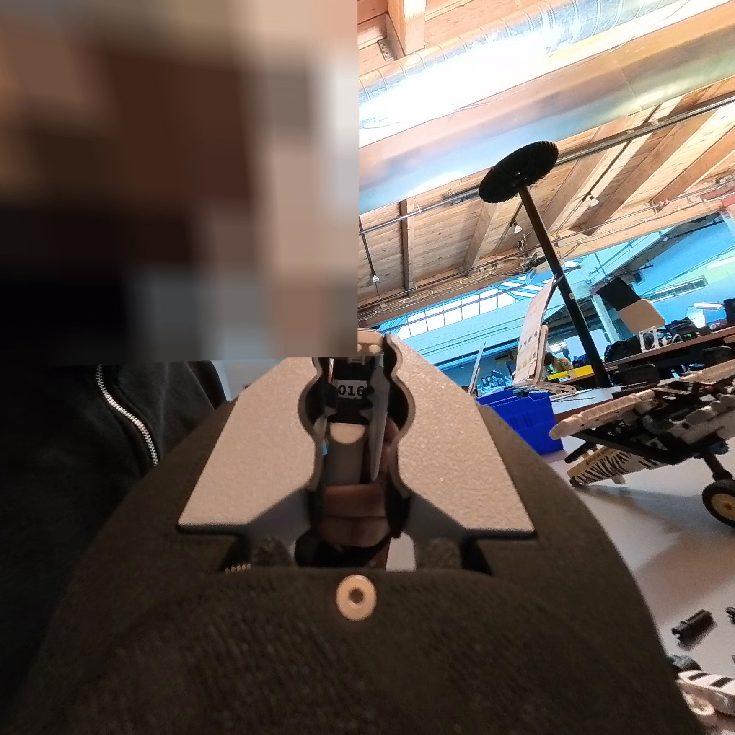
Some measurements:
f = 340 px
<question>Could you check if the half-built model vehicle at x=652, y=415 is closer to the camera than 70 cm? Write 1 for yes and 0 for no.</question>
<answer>1</answer>
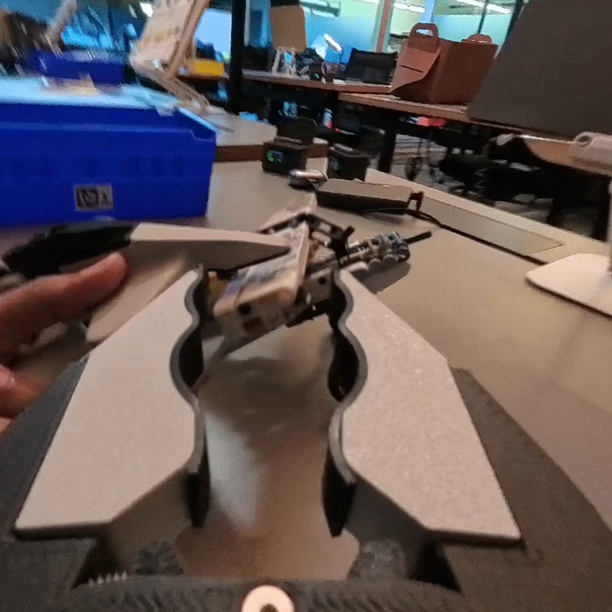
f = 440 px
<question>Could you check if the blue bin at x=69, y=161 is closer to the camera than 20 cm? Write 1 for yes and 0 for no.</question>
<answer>0</answer>
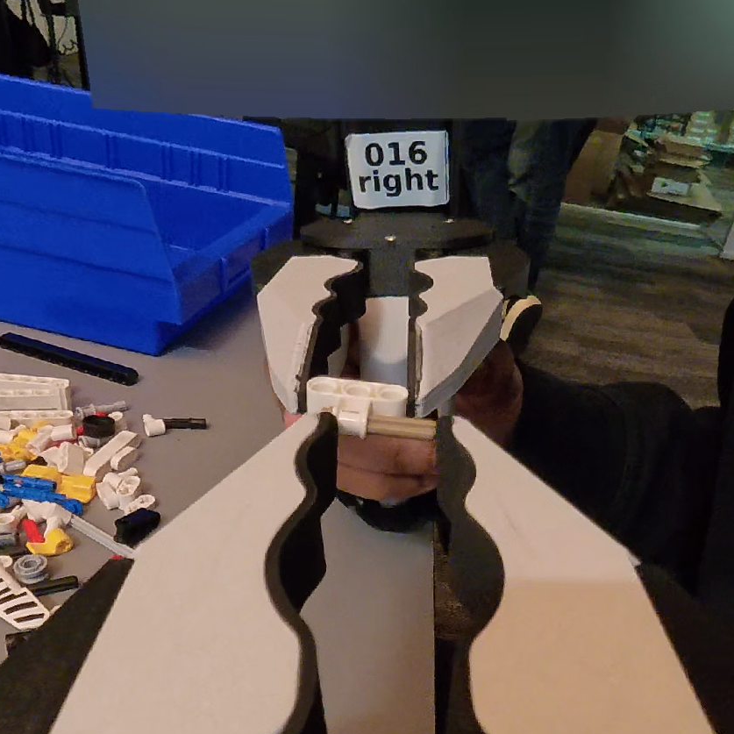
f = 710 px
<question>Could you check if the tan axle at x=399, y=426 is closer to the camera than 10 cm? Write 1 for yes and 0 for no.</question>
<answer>0</answer>
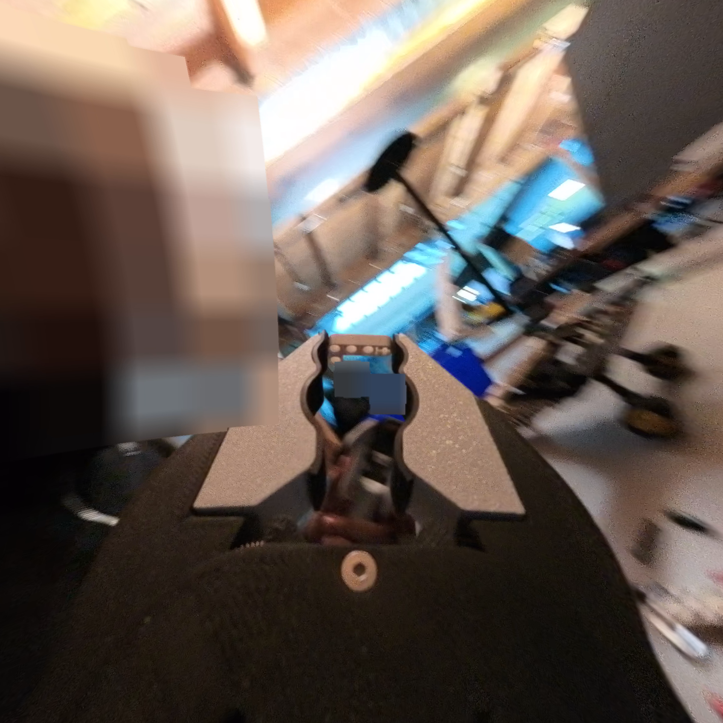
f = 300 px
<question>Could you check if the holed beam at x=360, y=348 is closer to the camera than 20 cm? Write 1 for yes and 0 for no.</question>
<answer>1</answer>
